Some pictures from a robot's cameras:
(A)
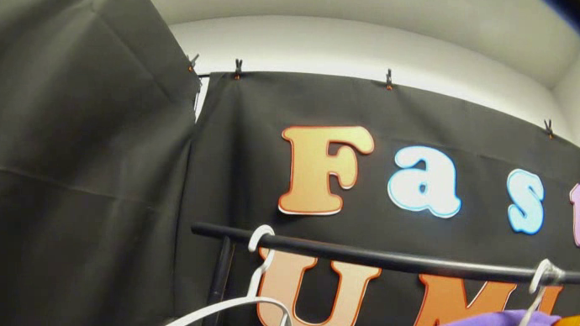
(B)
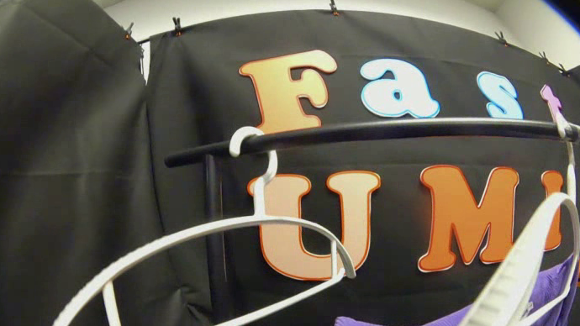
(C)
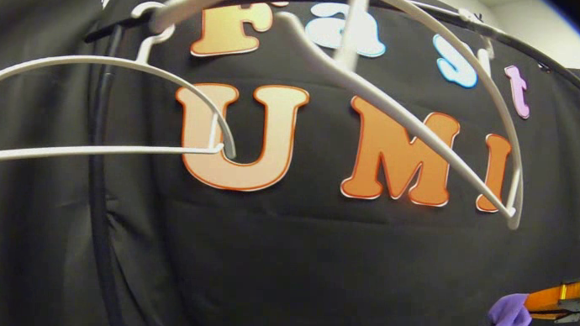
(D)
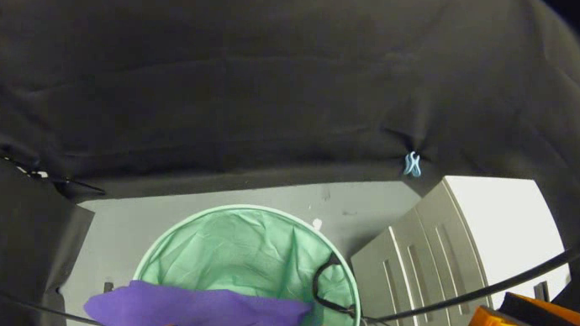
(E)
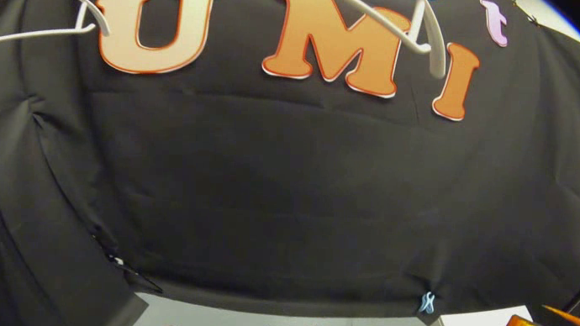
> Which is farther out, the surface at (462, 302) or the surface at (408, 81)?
surface at (462, 302)
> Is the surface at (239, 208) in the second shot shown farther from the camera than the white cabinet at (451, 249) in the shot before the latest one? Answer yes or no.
yes
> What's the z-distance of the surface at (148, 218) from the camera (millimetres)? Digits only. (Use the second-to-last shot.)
915
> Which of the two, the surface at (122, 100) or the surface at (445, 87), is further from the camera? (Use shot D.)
surface at (445, 87)
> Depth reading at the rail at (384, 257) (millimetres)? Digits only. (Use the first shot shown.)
218
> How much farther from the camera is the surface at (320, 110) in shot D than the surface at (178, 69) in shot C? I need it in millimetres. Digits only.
206
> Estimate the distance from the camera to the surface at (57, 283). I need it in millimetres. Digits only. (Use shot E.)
513
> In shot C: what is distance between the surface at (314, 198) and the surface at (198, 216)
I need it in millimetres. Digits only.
320
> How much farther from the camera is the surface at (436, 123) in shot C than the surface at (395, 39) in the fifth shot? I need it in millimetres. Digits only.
102
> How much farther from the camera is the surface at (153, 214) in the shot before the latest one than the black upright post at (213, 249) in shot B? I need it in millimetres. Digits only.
702
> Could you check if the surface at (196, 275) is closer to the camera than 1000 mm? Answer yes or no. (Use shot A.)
yes
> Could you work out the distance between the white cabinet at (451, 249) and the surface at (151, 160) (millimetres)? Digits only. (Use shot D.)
957
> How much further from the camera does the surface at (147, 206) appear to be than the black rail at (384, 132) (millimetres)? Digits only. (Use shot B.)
367
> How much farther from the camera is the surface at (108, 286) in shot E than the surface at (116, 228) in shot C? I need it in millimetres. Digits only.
145
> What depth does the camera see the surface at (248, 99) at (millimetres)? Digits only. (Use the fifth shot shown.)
669
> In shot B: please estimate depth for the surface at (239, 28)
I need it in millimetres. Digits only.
807
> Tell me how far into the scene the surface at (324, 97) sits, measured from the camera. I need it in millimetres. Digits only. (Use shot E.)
683
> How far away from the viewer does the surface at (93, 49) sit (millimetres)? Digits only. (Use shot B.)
516
